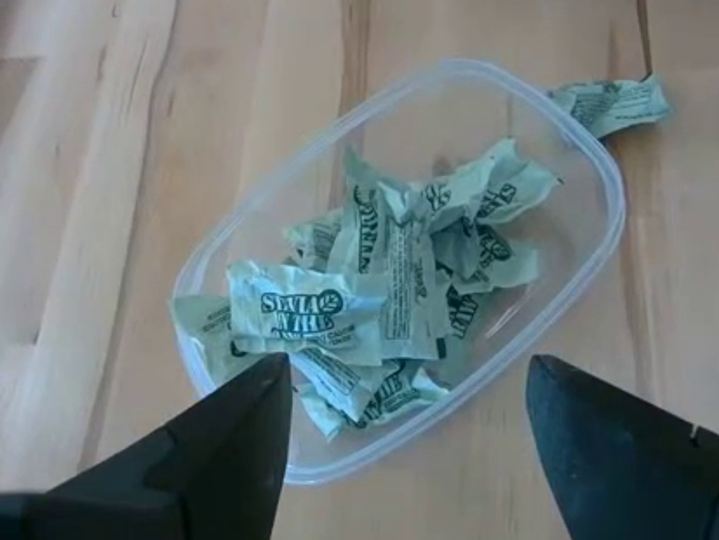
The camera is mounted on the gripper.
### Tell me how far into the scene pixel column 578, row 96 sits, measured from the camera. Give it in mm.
215 millimetres.

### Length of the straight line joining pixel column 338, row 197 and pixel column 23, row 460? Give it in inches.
6.8 inches.

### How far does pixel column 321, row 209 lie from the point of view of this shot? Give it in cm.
24.2 centimetres.

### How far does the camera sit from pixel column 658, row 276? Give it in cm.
20.0 centimetres.

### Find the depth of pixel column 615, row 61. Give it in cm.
23.2 centimetres.

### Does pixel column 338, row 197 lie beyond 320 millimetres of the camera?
No.

